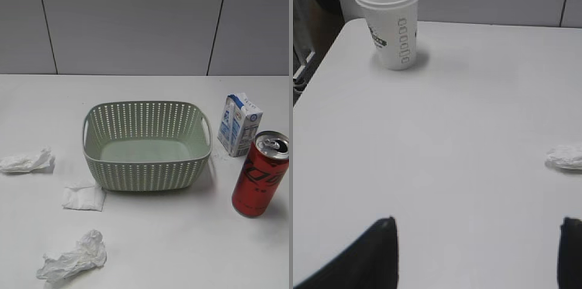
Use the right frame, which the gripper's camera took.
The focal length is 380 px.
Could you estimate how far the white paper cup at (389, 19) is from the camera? 51.6 centimetres.
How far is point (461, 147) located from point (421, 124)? 6.8 centimetres.
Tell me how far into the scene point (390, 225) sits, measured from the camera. 11.3 centimetres.
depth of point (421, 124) 50.4 centimetres.
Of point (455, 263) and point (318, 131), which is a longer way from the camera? Point (318, 131).
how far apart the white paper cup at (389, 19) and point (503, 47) 20.1 centimetres.
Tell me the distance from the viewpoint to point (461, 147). 47.2 centimetres.
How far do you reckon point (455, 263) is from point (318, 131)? 25.1 centimetres.
